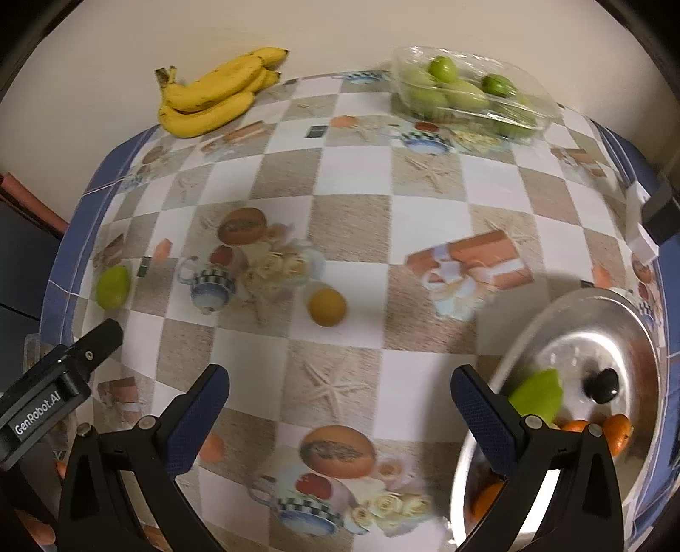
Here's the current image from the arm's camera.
Q1. What's the range from the camera to the surface at <165, 144>?
1) 7.1 in 2) 4.1 in 3) 12.4 in 4) 2.3 in
A1. 3

Q2. Could you check which is nearer to the camera, the surface at <546, 243> or the surface at <494, 380>?
1) the surface at <546, 243> 2) the surface at <494, 380>
A2. 2

Q3. the depth at the surface at <375, 285>?
1) 29.8 in 2) 7.2 in 3) 14.7 in
A3. 2

Q4. Compare the depth of the surface at <383, 139> and the surface at <173, 122>; which is closer to the camera?
1) the surface at <383, 139> 2) the surface at <173, 122>
A4. 1

Q5. From the viewpoint of this shot, is the surface at <345, 257> under 3.7 in away?
1) No 2) Yes
A5. 1

